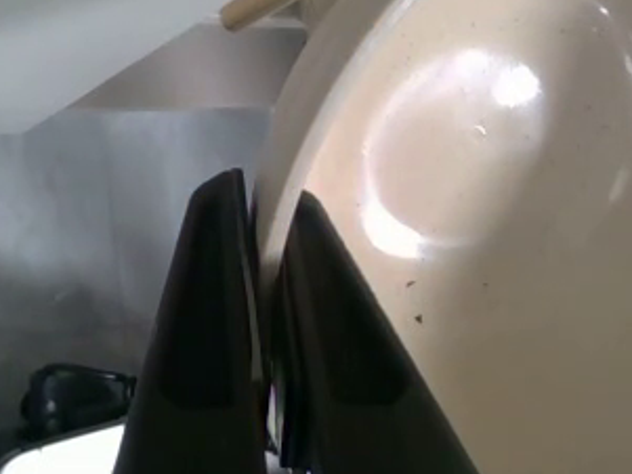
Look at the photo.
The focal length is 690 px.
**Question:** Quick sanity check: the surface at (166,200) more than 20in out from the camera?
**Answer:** yep

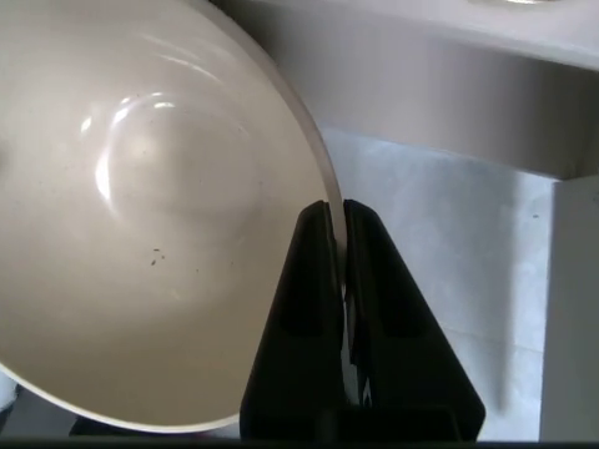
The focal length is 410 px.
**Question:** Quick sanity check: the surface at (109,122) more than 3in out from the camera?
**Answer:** yep

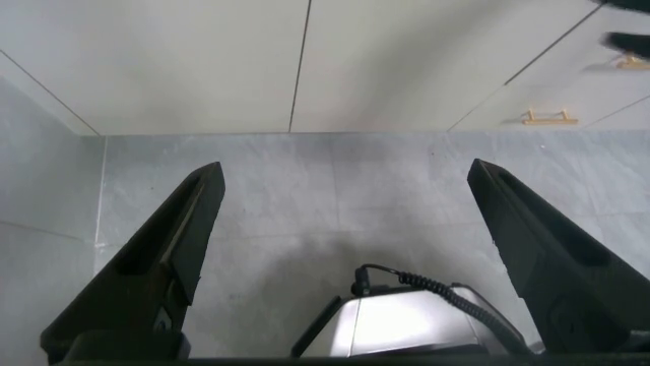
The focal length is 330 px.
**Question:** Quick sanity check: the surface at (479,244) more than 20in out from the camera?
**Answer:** yep

